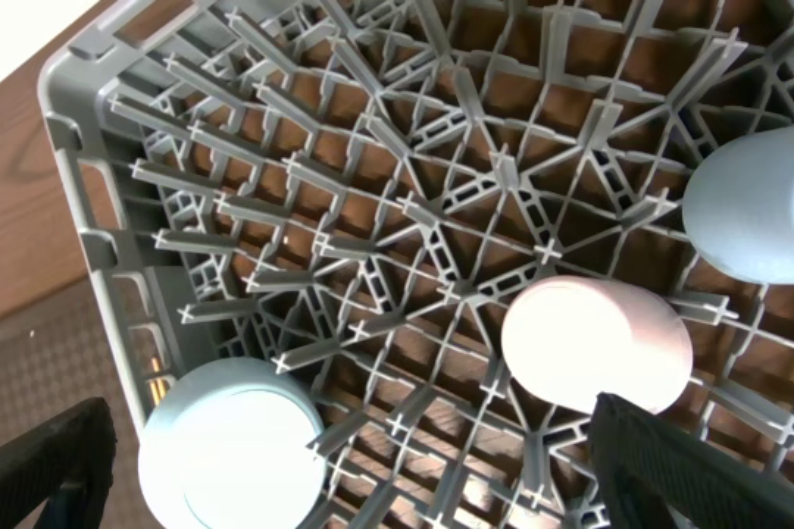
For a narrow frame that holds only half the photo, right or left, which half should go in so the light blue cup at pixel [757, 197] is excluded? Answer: Left.
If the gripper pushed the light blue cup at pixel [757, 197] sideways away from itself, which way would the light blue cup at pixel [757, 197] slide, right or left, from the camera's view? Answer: Right.
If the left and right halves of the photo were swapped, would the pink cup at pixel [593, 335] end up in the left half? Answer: Yes.
